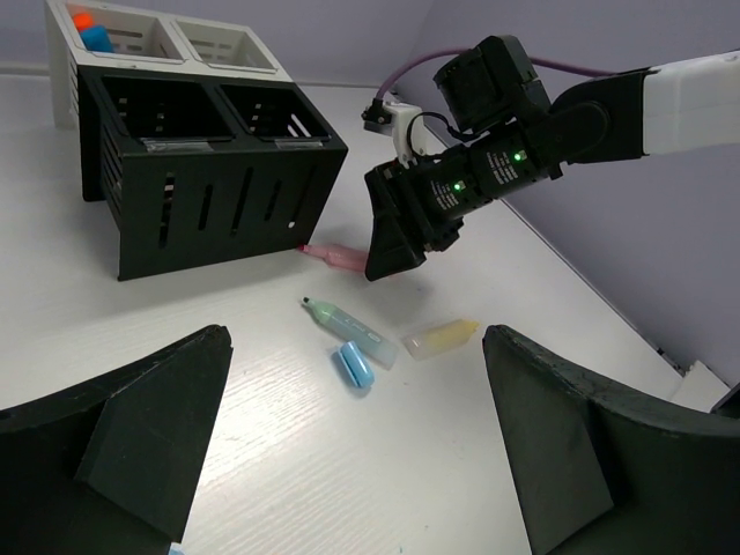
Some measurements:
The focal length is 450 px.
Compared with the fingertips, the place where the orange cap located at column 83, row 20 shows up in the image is higher.
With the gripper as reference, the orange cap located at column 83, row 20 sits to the left.
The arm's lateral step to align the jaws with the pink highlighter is 3 centimeters to the left.
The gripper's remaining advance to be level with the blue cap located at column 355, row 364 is 11 centimeters.
